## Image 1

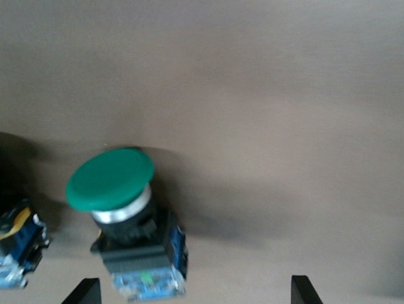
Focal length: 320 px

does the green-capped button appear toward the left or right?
Left
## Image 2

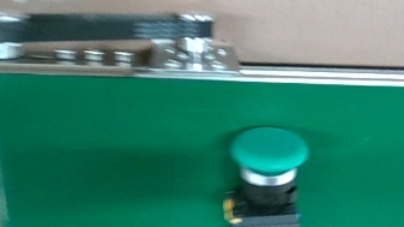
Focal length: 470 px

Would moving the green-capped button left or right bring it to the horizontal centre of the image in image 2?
Left
